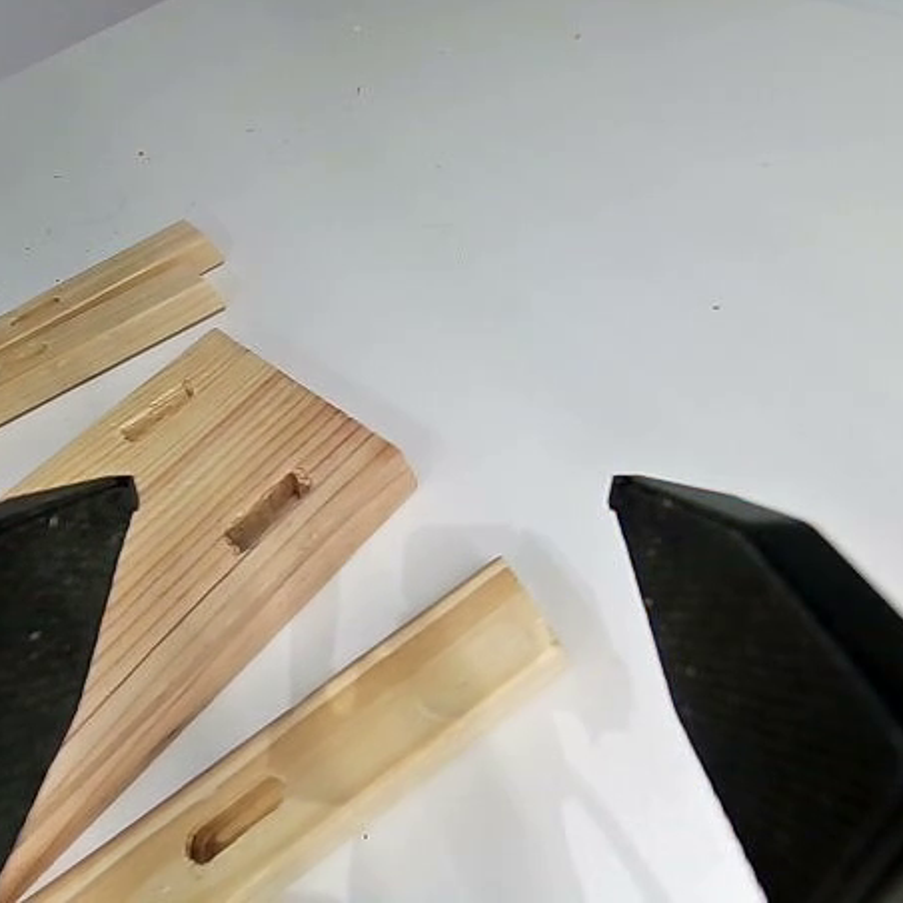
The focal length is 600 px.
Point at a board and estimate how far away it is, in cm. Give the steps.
Location: (300, 788)
Edges: (267, 728), (347, 838)
Size in the image = sqrt((347 - 267)**2 + (838 - 728)**2) = 136 px
Physical size ~ 3.8 cm
Depth = focal length * physical size / size in the image = 600 * 3.8 / 136 = 16.8 cm
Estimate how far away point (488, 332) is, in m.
0.280
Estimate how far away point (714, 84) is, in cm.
34.7
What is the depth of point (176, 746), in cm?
20.5
